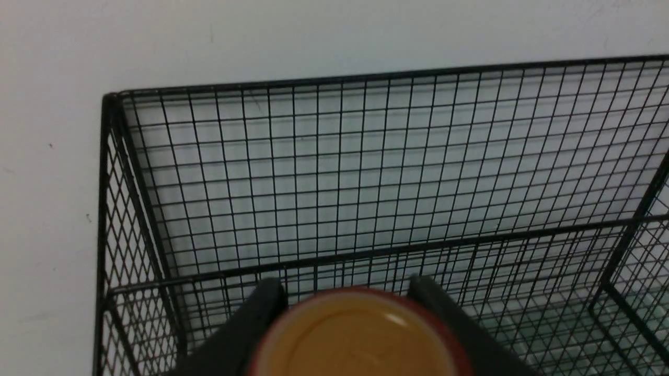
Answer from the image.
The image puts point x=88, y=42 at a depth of 22.6 centimeters.
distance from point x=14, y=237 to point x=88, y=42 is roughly 13.2 centimeters
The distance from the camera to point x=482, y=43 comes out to 27.9 centimeters.
